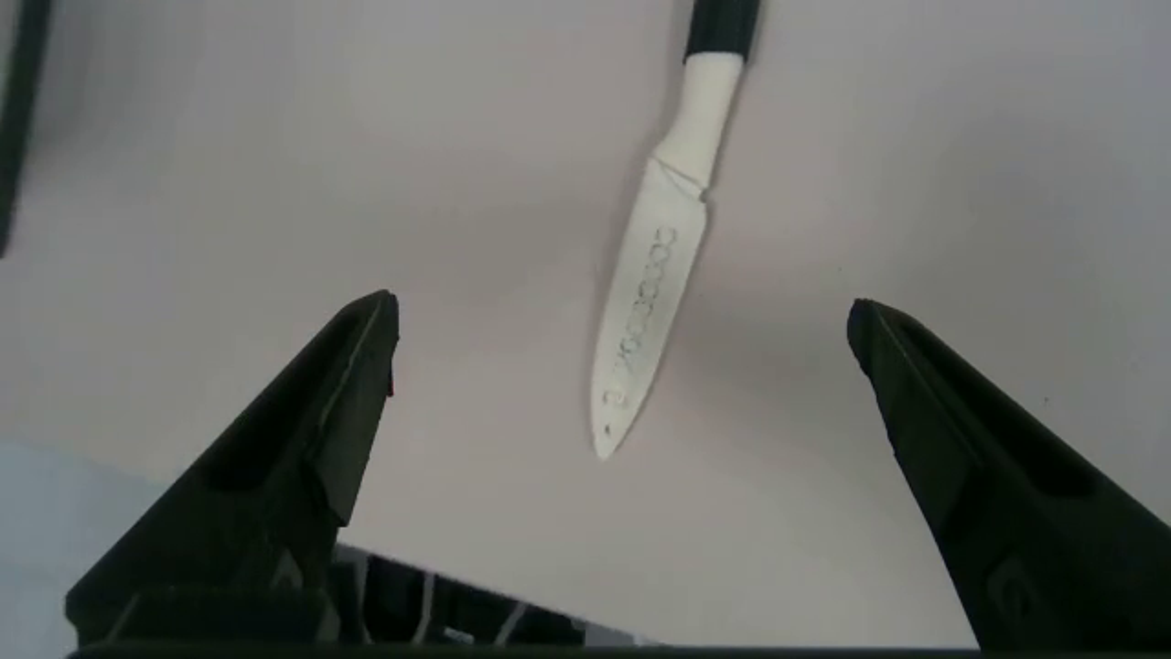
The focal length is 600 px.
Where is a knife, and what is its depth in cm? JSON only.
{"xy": [668, 216], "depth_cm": 24.4}
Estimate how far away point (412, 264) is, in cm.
25.9
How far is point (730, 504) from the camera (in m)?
0.245
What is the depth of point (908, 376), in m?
0.105
